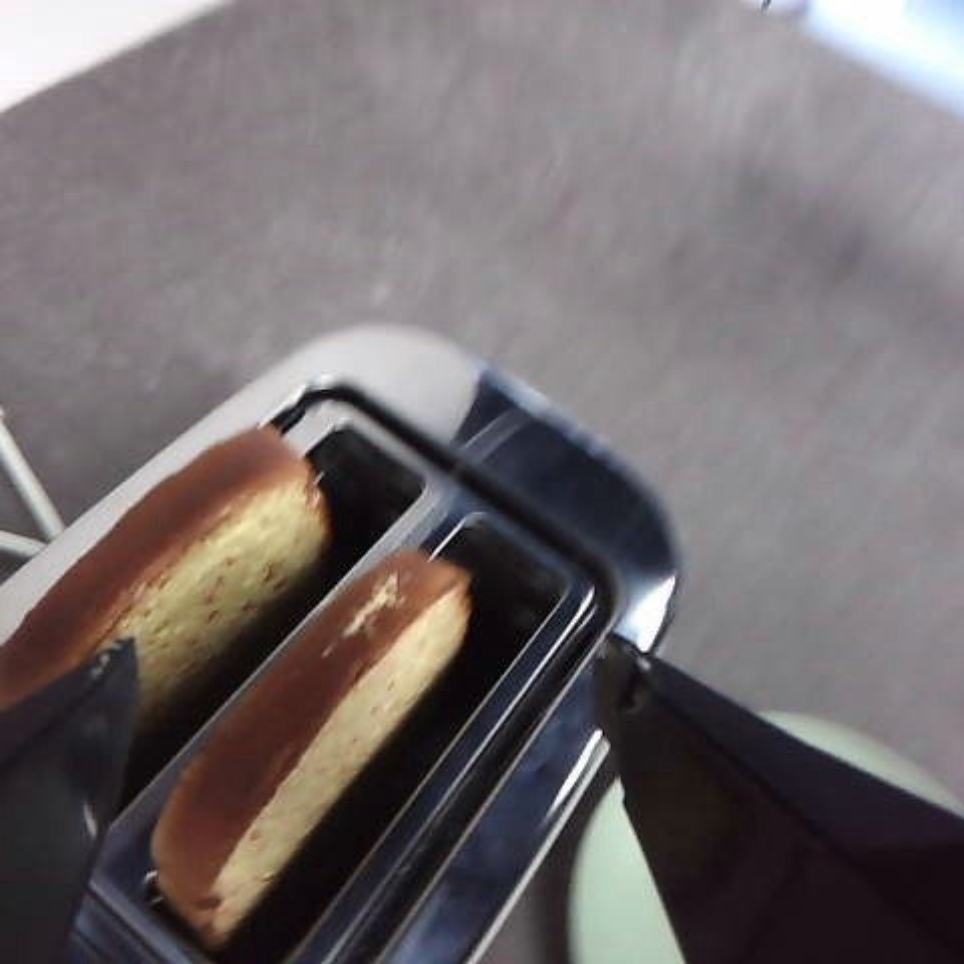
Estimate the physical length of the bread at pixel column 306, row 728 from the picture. 10.1 cm
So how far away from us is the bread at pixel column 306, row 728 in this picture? 20.1 cm
